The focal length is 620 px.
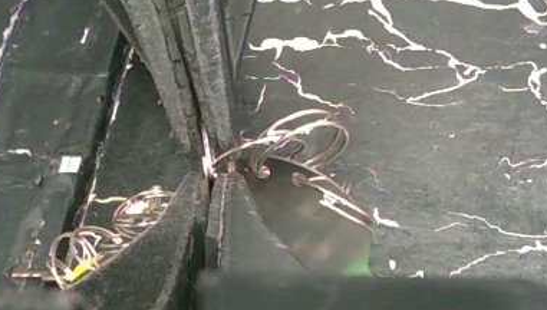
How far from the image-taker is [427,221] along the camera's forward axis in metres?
0.271

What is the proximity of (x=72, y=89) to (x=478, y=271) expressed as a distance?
213 mm

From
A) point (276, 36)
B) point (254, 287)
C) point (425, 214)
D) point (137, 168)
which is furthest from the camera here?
point (276, 36)

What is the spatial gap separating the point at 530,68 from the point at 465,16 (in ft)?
0.137

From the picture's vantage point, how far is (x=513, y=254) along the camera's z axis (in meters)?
0.262

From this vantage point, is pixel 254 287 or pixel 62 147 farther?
pixel 62 147

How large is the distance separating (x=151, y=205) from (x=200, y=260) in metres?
0.195

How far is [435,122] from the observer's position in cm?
29.2

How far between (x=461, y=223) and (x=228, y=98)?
0.158 meters

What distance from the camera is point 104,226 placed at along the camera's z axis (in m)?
0.280

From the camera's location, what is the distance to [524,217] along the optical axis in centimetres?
26.9

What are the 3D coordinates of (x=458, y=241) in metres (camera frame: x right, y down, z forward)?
(0.077, 0.036, 0.266)

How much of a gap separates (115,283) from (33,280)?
0.213 meters

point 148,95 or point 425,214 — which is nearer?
point 425,214

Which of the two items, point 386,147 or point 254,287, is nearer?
point 254,287

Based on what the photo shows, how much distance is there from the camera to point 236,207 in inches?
4.59

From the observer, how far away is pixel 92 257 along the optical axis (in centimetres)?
27.4

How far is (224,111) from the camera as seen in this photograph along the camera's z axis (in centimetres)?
14.5

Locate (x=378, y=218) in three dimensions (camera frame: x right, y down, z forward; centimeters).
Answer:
(4.5, 2.7, 27.2)

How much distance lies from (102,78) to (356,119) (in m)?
0.133

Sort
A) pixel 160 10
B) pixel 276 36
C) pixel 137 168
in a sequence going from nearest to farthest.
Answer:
pixel 160 10 → pixel 137 168 → pixel 276 36

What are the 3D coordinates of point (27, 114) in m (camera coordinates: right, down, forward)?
(-0.126, -0.021, 0.313)

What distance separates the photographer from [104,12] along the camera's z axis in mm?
342
